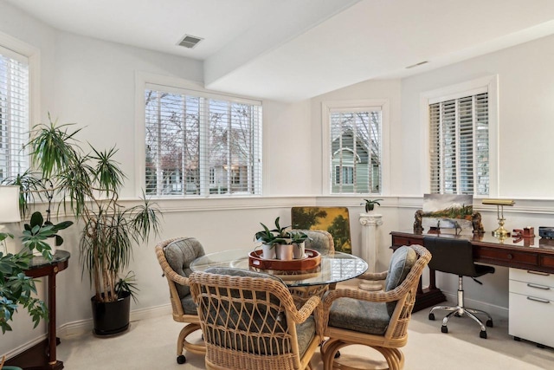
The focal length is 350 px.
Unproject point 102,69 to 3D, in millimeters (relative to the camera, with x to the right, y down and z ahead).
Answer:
(-1729, -1142, 3465)

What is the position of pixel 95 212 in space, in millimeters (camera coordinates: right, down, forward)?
(-1730, 264, 3334)

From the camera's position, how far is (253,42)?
10.5ft

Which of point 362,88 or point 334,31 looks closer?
point 334,31

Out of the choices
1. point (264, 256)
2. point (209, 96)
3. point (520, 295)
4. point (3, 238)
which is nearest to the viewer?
point (3, 238)

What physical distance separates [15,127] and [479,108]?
14.8 ft

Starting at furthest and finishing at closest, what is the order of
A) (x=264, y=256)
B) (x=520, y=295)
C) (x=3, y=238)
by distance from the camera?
(x=520, y=295), (x=264, y=256), (x=3, y=238)

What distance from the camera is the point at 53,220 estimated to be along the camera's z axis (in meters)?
3.05

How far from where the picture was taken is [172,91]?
3898 mm

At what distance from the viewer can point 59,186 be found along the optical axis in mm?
2826

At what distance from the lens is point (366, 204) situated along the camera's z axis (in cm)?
439

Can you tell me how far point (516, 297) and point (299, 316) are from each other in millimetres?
2304

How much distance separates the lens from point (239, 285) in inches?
65.4

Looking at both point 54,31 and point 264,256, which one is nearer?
point 264,256

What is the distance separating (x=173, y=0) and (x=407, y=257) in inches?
102

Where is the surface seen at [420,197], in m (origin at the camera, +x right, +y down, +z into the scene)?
(1.78, 0.15, 4.34)

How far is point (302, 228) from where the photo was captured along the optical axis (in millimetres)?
4410

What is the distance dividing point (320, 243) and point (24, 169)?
2.63m

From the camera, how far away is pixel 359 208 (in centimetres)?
468

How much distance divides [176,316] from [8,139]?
200cm

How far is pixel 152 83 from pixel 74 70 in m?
0.74

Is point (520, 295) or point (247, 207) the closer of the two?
point (520, 295)

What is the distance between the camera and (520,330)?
294cm
